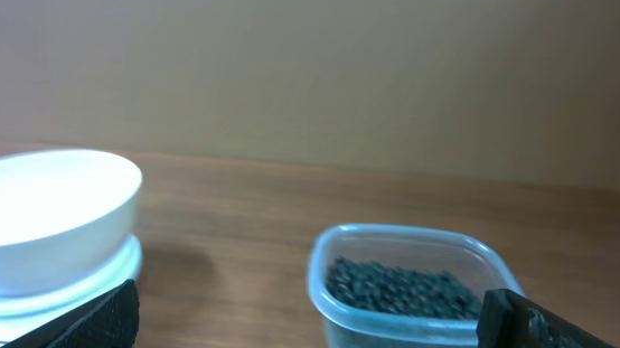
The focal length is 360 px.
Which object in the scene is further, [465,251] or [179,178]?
[179,178]

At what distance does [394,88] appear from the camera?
57.2 cm

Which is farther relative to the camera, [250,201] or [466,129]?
[466,129]

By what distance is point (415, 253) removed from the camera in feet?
1.102

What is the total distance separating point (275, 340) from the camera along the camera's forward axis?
1.008ft

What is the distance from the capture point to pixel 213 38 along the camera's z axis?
1.853ft

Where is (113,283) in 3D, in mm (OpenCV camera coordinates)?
(-174, 97, 322)

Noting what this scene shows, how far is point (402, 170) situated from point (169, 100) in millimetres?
414

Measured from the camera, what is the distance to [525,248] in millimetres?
442

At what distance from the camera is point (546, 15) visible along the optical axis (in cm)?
51.0

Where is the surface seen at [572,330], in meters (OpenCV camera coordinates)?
(0.051, 0.031, 0.069)

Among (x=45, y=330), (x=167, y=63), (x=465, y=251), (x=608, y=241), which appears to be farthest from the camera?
(x=167, y=63)

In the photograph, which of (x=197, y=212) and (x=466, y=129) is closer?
(x=197, y=212)

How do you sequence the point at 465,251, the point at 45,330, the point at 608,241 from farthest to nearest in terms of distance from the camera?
the point at 608,241, the point at 465,251, the point at 45,330

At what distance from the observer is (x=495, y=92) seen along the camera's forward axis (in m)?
0.560

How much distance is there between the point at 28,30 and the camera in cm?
58.4

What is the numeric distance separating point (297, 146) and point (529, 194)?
38.9cm

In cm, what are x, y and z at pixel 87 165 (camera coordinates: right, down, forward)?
(-23.1, -0.9, 37.9)

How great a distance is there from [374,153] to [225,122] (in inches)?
10.22

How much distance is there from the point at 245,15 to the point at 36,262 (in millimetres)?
429

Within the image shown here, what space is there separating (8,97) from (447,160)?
769mm

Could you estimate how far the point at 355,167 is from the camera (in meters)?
0.634

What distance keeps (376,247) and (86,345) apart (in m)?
0.285
